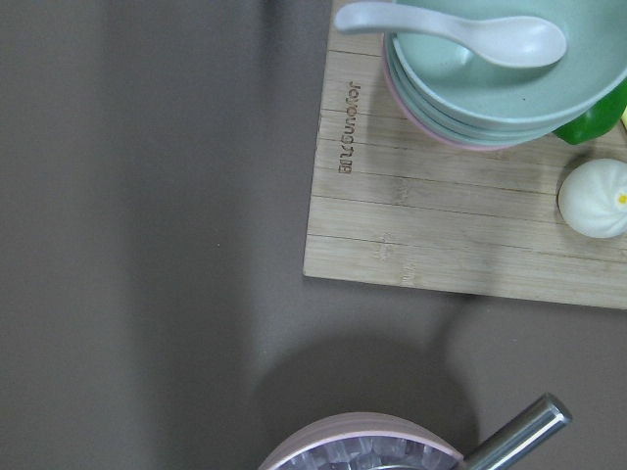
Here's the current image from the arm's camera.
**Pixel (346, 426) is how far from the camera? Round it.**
About 30 centimeters.

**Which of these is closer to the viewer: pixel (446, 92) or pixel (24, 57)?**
Pixel (446, 92).

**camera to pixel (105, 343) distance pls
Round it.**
About 37 centimeters.

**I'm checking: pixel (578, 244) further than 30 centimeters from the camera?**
Yes.

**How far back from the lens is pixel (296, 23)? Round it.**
About 36 centimeters.

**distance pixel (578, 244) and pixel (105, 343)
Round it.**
About 39 centimeters.

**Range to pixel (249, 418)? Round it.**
About 38 centimeters.

